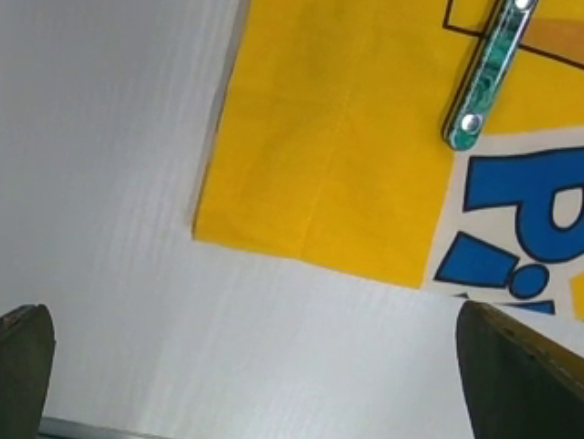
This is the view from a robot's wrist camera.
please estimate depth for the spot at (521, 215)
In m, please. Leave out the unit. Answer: 0.294
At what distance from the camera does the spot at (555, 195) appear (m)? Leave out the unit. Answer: 0.293
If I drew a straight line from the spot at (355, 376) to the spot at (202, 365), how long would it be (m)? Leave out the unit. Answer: 0.068
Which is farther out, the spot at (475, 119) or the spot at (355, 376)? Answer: spot at (355, 376)
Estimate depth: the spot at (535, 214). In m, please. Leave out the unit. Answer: 0.295
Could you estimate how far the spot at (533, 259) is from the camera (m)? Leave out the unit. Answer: 0.304
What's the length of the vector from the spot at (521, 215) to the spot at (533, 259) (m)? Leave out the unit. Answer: 0.022
